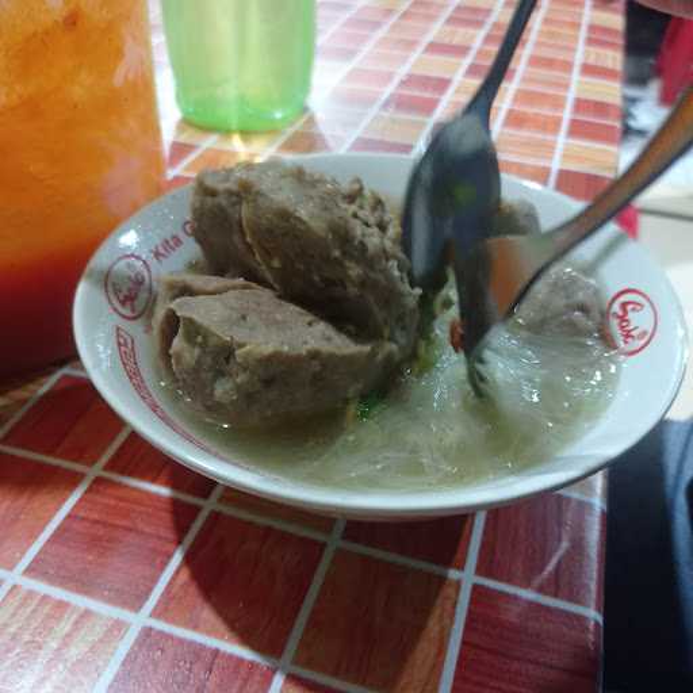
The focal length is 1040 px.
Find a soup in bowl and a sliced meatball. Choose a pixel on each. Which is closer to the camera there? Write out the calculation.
Soup in bowl: at (421, 393), depth ≈ 31.9 cm
Sliced meatball: at (265, 356), depth ≈ 27.1 cm
Comparison: 27.1 < 31.9
Closer to the camera: sliced meatball
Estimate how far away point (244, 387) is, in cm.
27.5
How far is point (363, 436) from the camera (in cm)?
30.2
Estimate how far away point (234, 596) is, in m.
0.278
